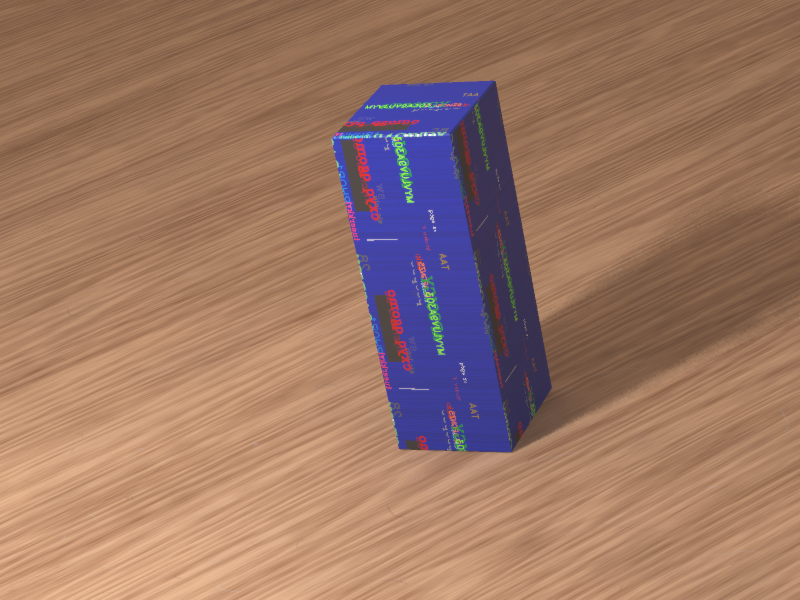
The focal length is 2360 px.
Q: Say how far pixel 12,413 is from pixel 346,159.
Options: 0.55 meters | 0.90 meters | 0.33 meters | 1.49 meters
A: 0.33 meters
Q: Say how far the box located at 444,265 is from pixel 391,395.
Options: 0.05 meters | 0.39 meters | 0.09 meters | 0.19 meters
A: 0.09 meters
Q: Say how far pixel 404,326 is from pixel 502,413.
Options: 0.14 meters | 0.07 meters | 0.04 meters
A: 0.07 meters
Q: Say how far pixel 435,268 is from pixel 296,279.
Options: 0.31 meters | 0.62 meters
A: 0.31 meters
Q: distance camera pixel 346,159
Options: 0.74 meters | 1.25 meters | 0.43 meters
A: 1.25 meters
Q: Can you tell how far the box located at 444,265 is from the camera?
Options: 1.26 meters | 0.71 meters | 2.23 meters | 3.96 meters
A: 1.26 meters
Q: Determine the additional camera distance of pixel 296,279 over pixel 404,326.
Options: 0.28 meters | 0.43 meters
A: 0.28 meters
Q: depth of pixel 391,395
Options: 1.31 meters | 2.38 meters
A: 1.31 meters
